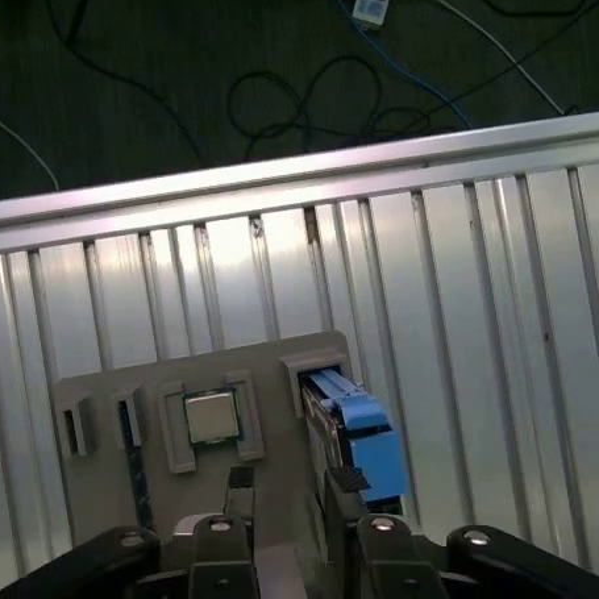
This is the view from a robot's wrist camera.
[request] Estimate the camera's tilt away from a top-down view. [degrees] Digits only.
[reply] 7
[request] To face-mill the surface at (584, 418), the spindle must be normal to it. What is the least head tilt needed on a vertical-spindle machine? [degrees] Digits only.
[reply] 0
